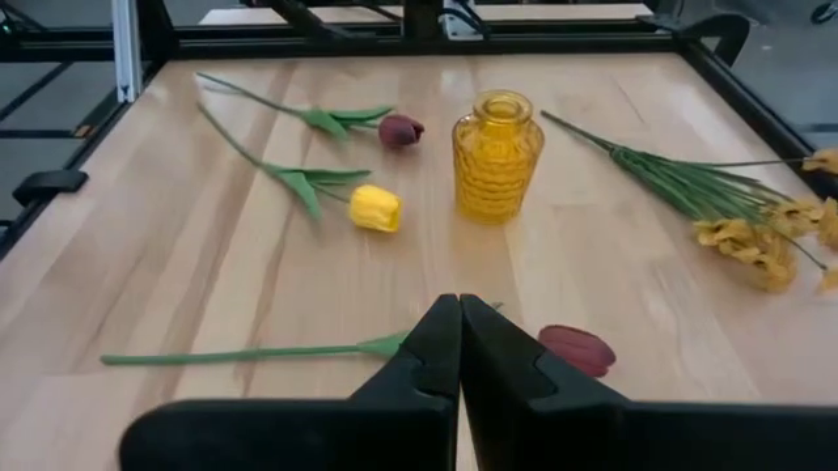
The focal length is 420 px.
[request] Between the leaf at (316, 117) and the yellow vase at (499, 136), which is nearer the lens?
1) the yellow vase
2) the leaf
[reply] 1
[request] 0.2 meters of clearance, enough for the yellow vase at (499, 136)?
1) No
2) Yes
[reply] 2
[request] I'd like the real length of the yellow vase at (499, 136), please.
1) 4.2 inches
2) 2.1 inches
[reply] 1
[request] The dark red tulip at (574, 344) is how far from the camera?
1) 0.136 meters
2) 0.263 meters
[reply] 2
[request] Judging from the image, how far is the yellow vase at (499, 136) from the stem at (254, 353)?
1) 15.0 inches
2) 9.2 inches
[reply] 2
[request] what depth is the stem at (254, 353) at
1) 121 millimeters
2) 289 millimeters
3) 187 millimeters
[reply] 2
